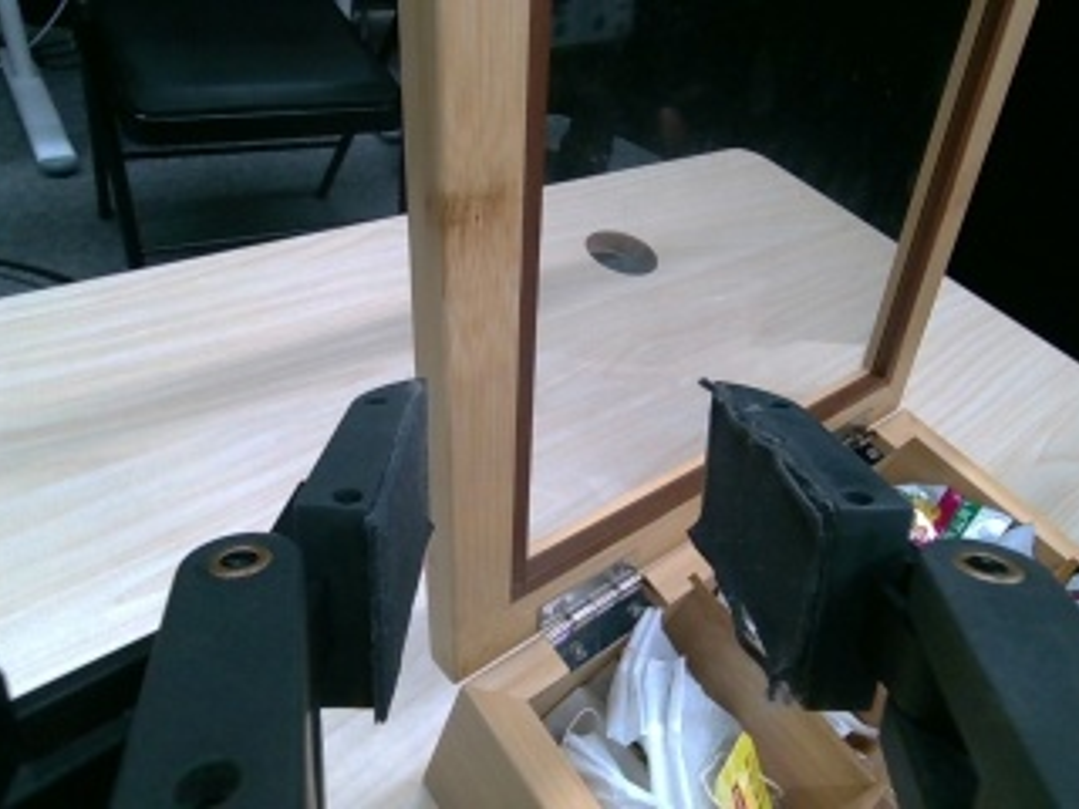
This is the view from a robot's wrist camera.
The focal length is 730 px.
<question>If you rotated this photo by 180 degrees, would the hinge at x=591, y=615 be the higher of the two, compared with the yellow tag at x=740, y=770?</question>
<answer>No.</answer>
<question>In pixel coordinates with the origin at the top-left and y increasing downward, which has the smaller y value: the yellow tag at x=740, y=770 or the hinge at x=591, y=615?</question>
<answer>The hinge.</answer>
